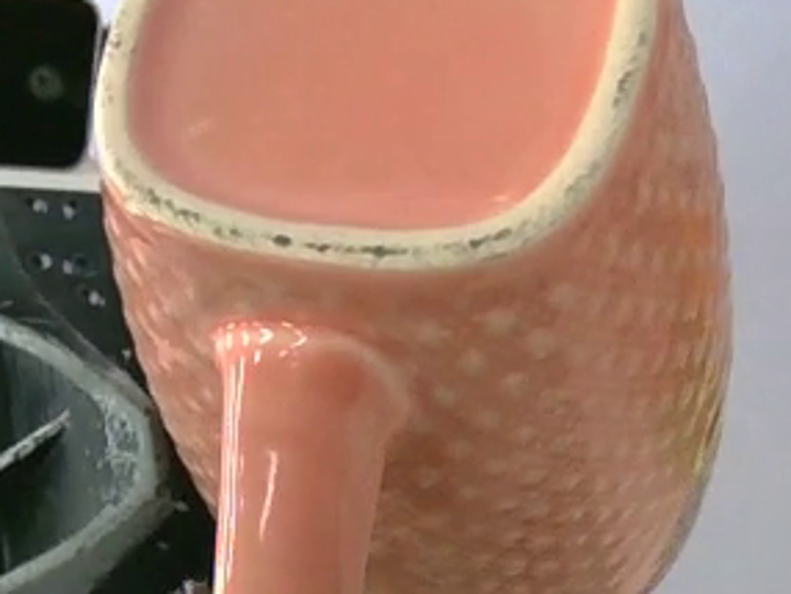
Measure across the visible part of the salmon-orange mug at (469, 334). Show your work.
Real span ≈ 6.2 cm
Endpoints: (155, 392), (726, 287)
Span in the image = √((726 - 155)² + (392 - 287)²) = 581 px
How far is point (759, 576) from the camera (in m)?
0.63
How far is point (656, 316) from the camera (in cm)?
11.9
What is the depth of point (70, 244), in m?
0.26
